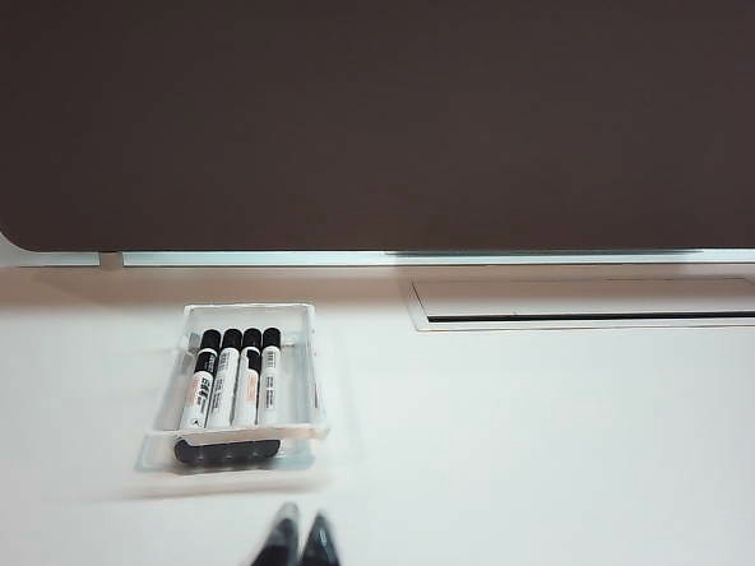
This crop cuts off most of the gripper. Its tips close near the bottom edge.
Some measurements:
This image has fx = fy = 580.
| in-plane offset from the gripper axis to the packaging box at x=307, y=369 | 3.0 cm left / 16.4 cm down |
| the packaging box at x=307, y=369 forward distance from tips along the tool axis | 28.1 cm |
